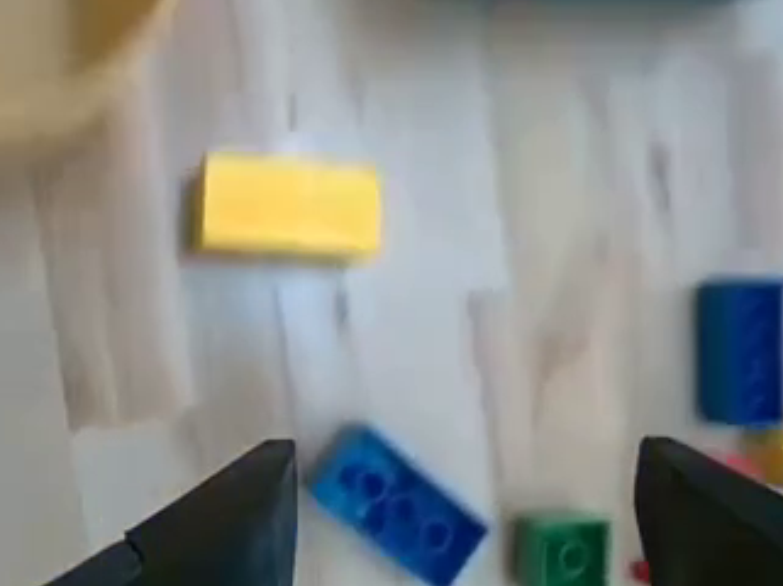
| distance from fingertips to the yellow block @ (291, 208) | 17cm |
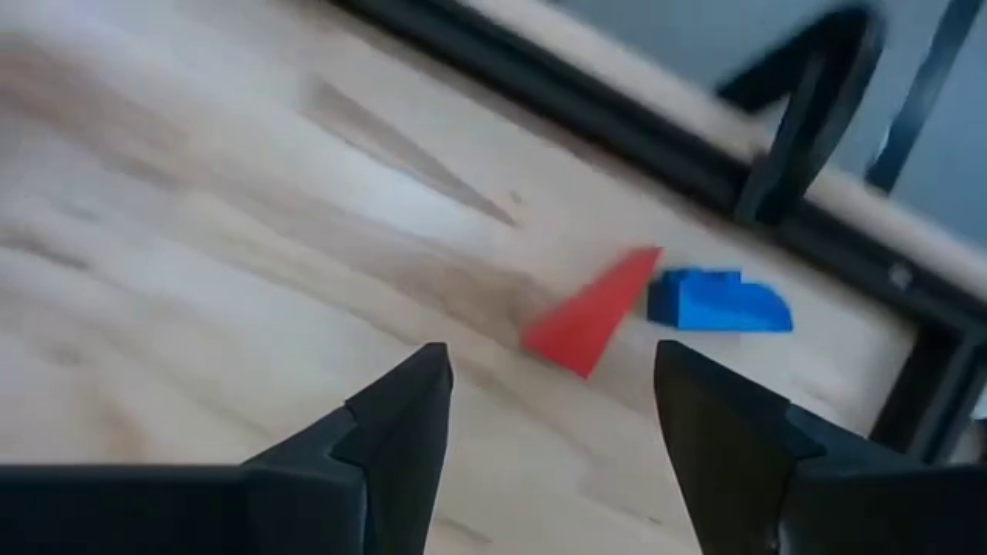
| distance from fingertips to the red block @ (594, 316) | 12cm |
